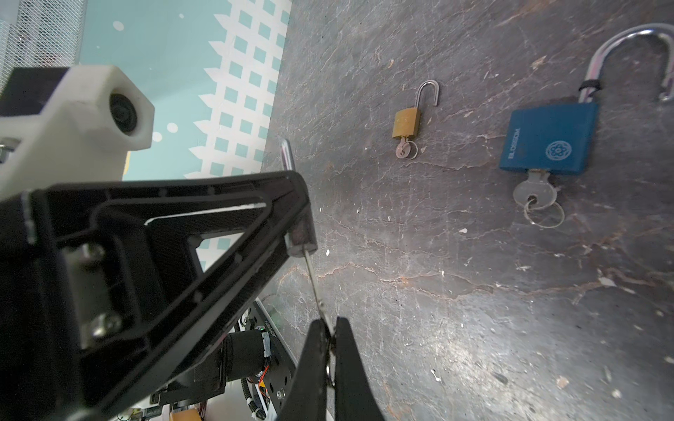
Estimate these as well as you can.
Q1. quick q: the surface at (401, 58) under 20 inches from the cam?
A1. Yes.

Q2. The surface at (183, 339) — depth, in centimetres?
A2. 6.8 centimetres.

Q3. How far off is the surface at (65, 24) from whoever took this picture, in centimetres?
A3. It's 34.0 centimetres away.

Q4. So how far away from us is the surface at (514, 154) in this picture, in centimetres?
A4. About 14.5 centimetres.

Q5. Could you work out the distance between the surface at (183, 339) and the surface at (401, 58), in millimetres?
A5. 283 millimetres or so.

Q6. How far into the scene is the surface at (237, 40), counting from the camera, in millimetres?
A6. Depth: 594 millimetres.

